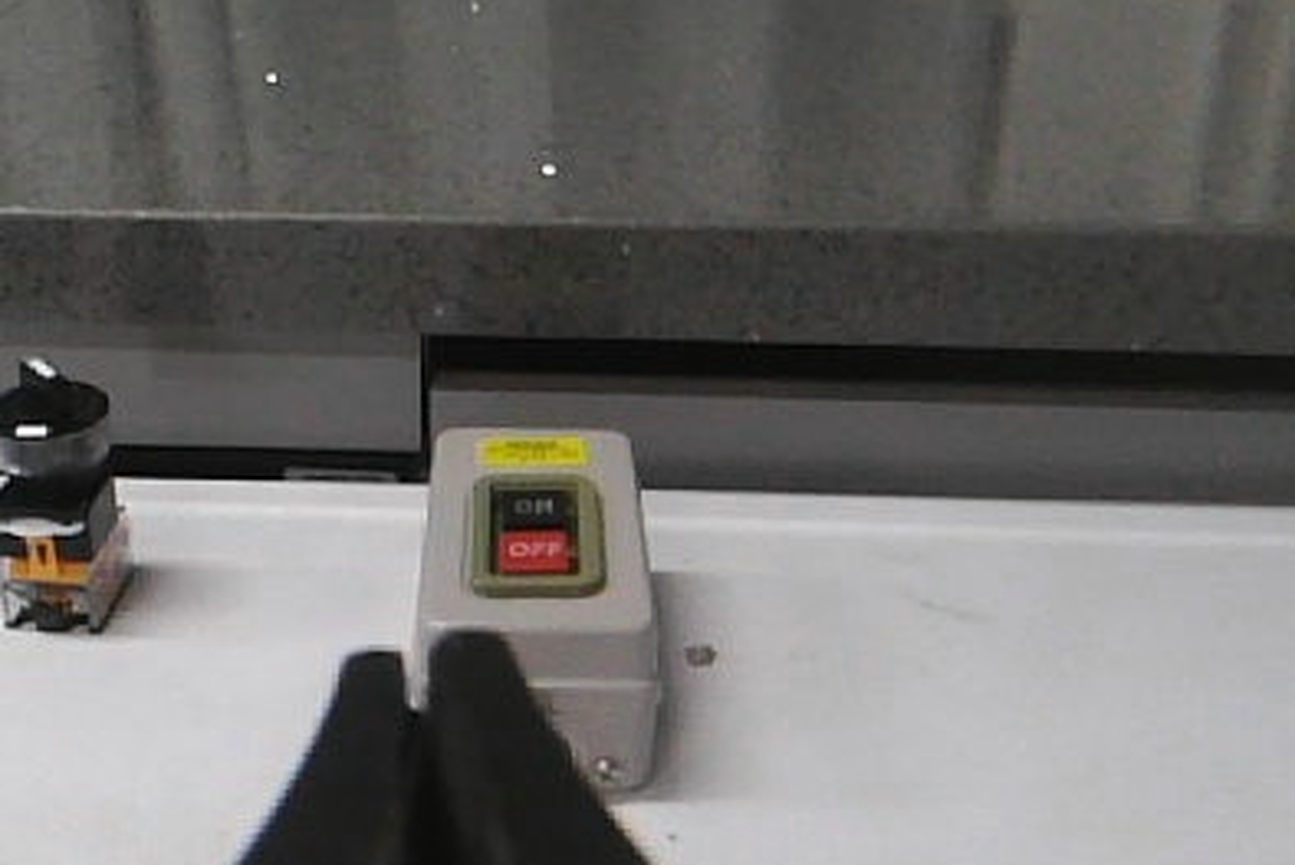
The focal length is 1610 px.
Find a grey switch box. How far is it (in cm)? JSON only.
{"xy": [534, 550], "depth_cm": 40.7}
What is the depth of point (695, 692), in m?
0.440
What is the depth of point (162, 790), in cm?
40.7
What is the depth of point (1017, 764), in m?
0.411
